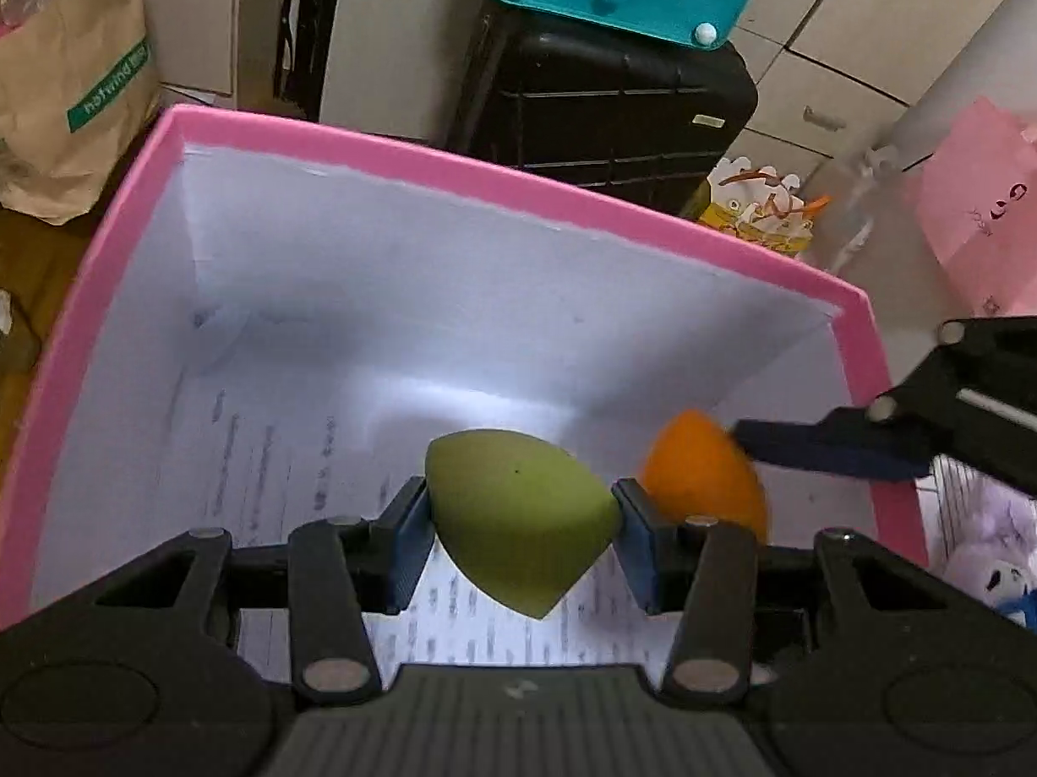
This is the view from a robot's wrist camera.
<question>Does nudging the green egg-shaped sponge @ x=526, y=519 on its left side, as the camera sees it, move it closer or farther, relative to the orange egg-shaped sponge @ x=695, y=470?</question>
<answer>Closer</answer>
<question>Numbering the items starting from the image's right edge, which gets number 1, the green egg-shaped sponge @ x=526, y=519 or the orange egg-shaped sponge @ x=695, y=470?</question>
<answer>The orange egg-shaped sponge</answer>
